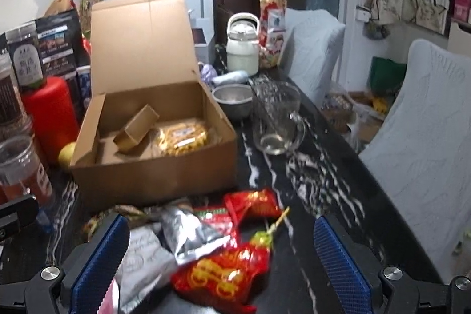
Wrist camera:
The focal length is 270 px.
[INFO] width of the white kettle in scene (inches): 4
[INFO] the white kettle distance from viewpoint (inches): 30
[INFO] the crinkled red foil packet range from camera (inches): 10
